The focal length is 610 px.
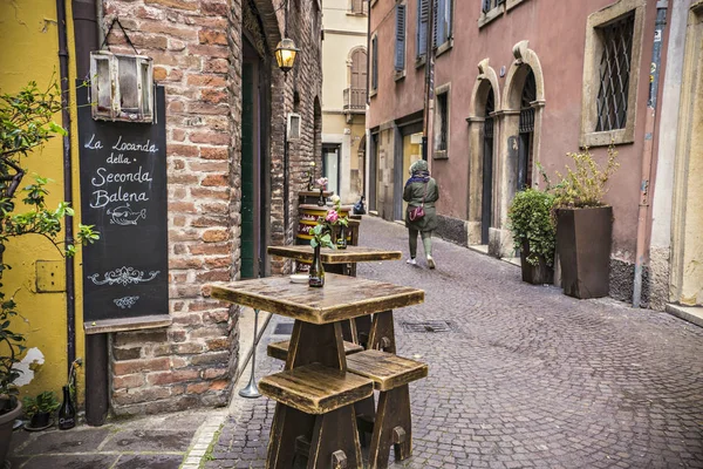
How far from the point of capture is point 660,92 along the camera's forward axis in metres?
6.46

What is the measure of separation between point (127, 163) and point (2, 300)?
100 centimetres

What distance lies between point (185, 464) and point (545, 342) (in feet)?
11.4

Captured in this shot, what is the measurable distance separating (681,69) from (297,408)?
18.6 ft

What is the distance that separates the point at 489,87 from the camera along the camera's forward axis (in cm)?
1158

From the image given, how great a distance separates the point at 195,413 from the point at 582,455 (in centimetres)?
223

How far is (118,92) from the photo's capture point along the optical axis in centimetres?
329

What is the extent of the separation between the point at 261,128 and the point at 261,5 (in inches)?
58.7

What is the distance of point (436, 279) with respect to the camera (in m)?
8.48

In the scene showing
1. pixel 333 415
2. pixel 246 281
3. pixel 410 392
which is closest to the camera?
pixel 333 415

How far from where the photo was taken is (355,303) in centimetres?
278

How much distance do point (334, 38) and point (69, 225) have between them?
23564 mm

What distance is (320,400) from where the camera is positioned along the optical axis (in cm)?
260

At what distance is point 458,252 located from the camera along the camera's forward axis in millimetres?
11445

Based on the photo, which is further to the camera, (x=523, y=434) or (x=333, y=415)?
(x=523, y=434)

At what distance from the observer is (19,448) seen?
126 inches

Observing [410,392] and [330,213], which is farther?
[410,392]

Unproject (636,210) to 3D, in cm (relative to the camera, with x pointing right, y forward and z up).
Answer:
(321, 683, 27)

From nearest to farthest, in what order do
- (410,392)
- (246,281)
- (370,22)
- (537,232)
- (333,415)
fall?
(333,415), (246,281), (410,392), (537,232), (370,22)

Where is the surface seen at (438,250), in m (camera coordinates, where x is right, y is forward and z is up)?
(1.69, 11.75, -0.31)

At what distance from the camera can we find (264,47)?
7043 millimetres

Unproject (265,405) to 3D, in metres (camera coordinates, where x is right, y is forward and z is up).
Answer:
(-0.55, 3.88, -1.09)
